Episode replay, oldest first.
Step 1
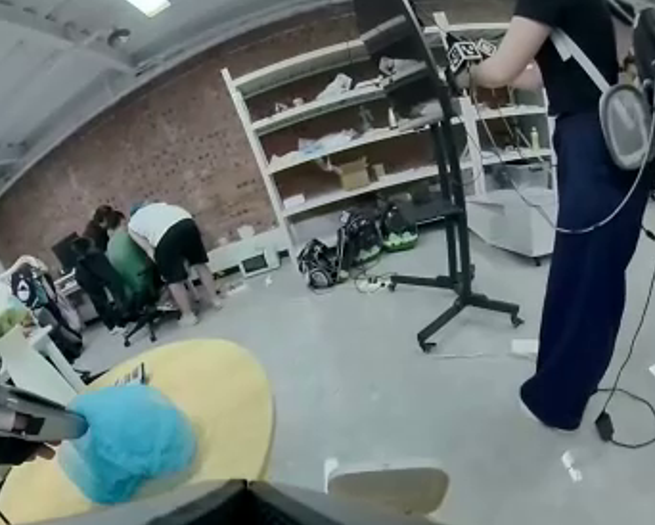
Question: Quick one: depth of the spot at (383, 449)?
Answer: roughly 96 cm

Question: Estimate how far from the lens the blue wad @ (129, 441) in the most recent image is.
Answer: roughly 23 cm

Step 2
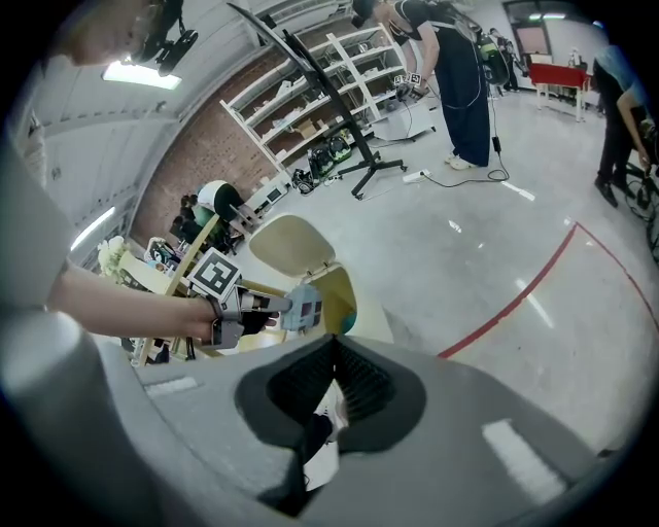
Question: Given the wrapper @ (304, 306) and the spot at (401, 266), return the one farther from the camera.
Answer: the spot at (401, 266)

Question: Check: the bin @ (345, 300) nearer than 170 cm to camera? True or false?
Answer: true

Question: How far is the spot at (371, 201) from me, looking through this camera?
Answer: roughly 127 cm

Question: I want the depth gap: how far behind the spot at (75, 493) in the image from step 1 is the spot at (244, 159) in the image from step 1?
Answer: roughly 298 cm

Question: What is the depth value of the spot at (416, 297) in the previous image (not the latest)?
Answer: roughly 195 cm

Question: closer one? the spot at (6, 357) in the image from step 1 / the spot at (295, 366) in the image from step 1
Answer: the spot at (6, 357) in the image from step 1

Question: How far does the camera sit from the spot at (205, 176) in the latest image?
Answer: roughly 251 cm

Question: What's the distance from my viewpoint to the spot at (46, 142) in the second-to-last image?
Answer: roughly 267 cm

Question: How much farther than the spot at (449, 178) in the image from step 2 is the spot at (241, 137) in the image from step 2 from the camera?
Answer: roughly 135 cm

